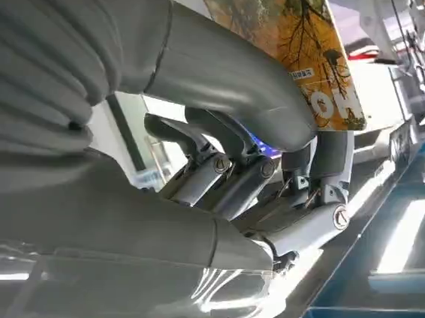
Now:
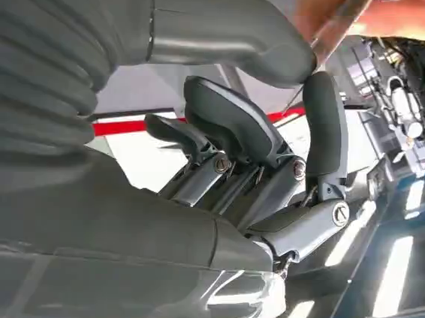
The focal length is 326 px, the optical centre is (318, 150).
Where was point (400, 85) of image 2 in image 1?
out of view
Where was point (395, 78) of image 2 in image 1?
out of view
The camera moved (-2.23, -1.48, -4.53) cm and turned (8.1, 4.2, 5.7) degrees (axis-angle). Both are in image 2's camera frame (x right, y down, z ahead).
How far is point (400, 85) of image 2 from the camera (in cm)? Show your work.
Same point in image 1: out of view, so can't triangulate
Depth by eye ≈ 189.9 cm
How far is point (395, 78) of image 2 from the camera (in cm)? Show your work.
Same point in image 1: out of view, so can't triangulate
Depth by eye ≈ 189.7 cm
